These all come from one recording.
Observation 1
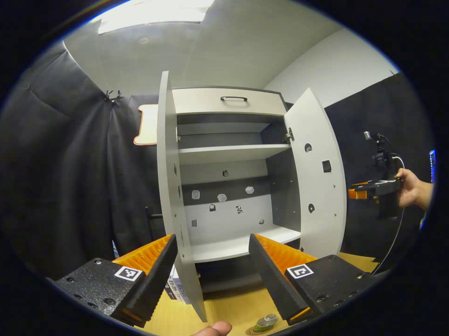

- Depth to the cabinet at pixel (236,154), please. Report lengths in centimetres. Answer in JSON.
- {"answer_cm": 63.6}
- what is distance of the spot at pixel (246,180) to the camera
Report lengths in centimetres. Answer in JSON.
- {"answer_cm": 79.9}
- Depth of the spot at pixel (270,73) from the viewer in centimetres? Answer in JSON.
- {"answer_cm": 194.2}
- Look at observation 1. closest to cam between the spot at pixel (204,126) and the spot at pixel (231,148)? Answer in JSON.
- {"answer": "spot at pixel (231,148)"}
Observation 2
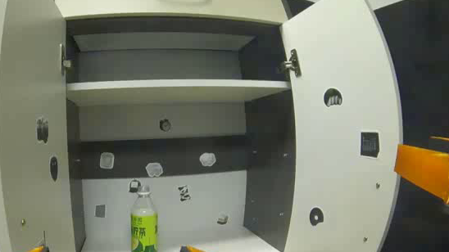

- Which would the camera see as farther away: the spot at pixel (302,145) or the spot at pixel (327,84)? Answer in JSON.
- {"answer": "spot at pixel (302,145)"}
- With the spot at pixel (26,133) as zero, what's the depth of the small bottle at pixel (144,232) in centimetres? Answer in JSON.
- {"answer_cm": 29.4}
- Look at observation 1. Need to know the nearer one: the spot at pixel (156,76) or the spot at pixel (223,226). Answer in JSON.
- {"answer": "spot at pixel (223,226)"}
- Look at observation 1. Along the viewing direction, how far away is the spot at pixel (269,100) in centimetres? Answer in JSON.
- {"answer_cm": 62.0}
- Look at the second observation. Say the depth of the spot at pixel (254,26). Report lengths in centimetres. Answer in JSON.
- {"answer_cm": 57.6}
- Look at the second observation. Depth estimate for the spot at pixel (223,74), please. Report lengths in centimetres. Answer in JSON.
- {"answer_cm": 80.2}
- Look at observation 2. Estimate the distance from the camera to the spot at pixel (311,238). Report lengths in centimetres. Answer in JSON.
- {"answer_cm": 47.0}
